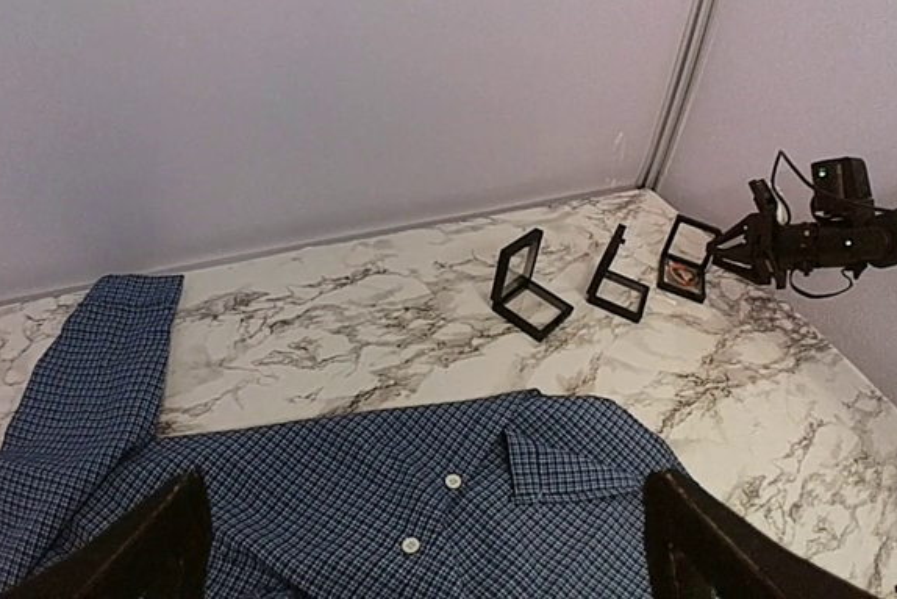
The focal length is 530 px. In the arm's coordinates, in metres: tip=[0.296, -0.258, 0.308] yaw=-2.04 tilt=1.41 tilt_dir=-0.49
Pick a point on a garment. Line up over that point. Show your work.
Garment: at (502, 496)
Where the gripper would land: below the picture
Gap right in the picture ≈ 0.103 m
Gap up in the picture ≈ 0.153 m
Picture right, in the arm's axes = (cos(yaw), sin(yaw)) = (cos(-2.04), sin(-2.04)) = (-0.452, -0.892)
Picture up, in the arm's axes = (-sin(yaw), cos(yaw)) = (0.892, -0.452)
Move = gap right × picture right + gap up × picture up = 0.103 × (-0.452, -0.892) + 0.153 × (0.892, -0.452) = (0.090, -0.161) m
Goal = tip + move = (0.296, -0.258) + (0.090, -0.161) = (0.386, -0.419) m
Distance to move = √(0.090² + (-0.161)²) = 0.184 m
Lined up already (within 0.02 m)? 0.184 ≥ 0.02, so no
